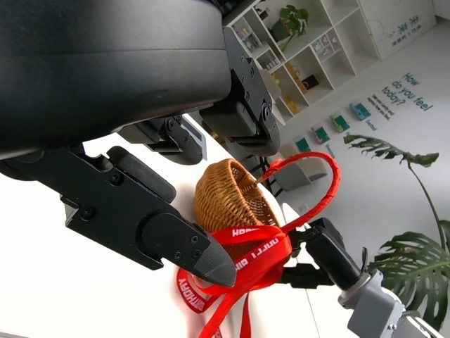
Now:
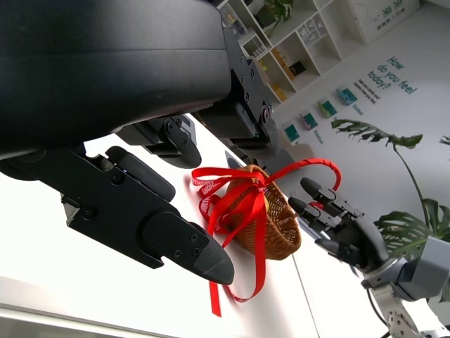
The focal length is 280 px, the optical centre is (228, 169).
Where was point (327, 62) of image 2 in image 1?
[340, 76]
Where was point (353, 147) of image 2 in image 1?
[366, 164]
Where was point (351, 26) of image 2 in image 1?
[365, 41]
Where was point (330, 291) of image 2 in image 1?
[340, 316]
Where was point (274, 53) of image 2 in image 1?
[287, 67]
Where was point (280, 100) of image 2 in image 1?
[292, 113]
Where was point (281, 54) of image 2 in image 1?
[295, 68]
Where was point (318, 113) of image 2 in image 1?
[330, 128]
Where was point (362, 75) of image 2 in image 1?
[376, 91]
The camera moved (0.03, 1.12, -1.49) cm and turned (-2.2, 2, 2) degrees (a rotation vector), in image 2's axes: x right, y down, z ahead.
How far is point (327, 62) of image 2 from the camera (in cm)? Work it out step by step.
Same point in image 1: (340, 76)
Lens distortion: small
With the camera's turn undone = (340, 76) rotated by (2.2, -2, -2) degrees = (327, 62)
Parallax in x = 327 − 327 = 0 px, too small to triangulate
Estimated depth ≈ 395.2 cm
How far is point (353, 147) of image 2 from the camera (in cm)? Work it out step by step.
Same point in image 1: (366, 164)
Lens distortion: small
With the camera's turn undone = (366, 164) rotated by (2.2, -2, -2) degrees = (354, 149)
Parallax in y = 149 − 147 = 2 px, too small to triangulate
Estimated depth ≈ 312.4 cm
